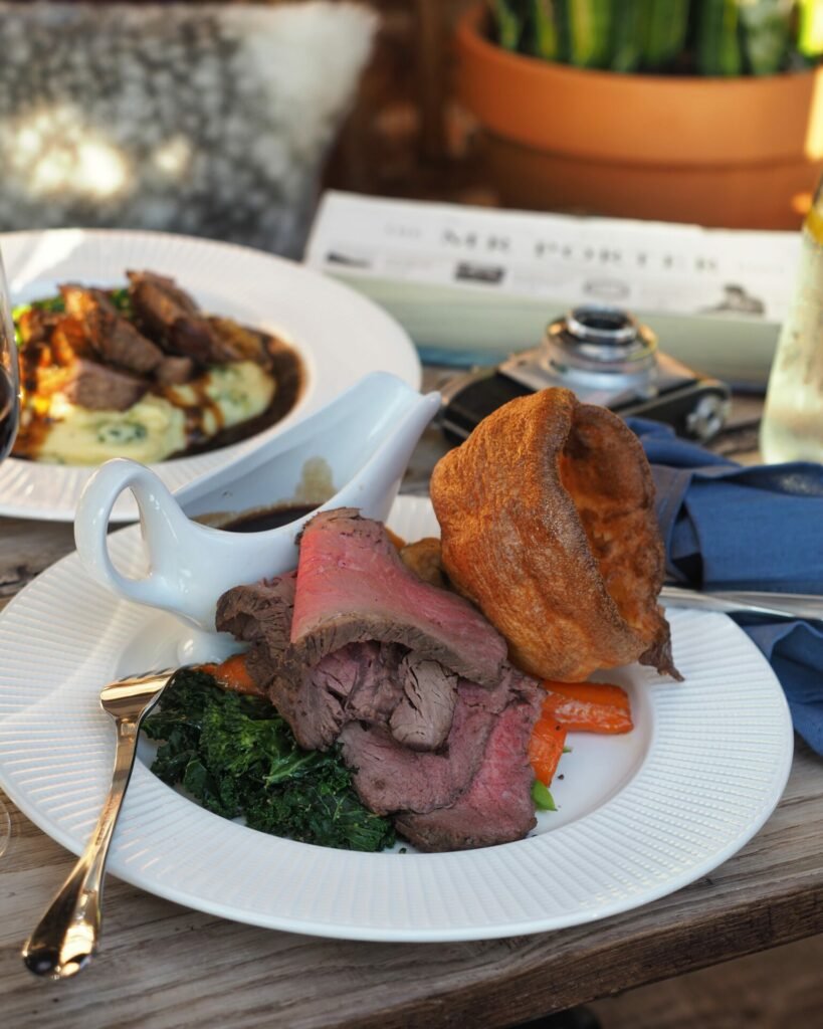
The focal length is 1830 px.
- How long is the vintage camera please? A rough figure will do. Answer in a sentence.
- I'd say 14 centimeters.
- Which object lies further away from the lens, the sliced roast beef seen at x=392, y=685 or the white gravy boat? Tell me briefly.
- Looks like the white gravy boat.
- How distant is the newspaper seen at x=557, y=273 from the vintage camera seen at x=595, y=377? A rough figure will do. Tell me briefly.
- Roughly 14 centimeters.
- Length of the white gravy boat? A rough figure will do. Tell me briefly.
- 16 centimeters or so.
